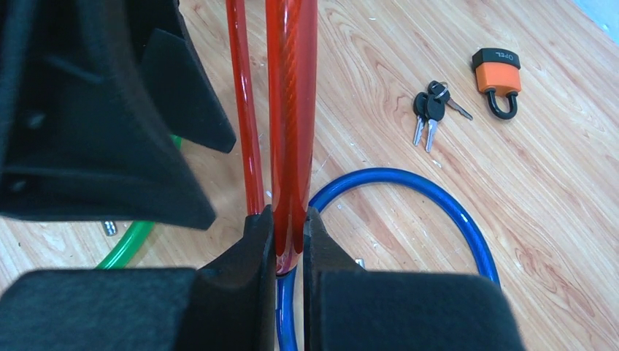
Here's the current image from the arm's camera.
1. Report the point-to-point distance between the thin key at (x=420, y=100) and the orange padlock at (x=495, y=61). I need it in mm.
roughly 96 millimetres
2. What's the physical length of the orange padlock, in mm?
roughly 70 millimetres
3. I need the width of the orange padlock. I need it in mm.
roughly 42 millimetres
